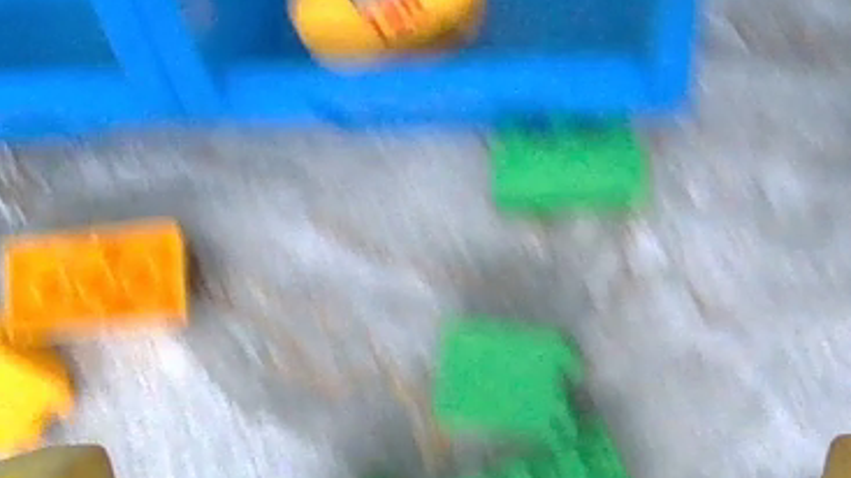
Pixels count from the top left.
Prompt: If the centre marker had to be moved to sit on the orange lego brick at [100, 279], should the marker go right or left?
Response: left

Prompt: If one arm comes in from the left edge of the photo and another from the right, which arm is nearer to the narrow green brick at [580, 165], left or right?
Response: right

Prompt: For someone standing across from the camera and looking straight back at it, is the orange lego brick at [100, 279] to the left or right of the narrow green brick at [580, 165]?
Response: right

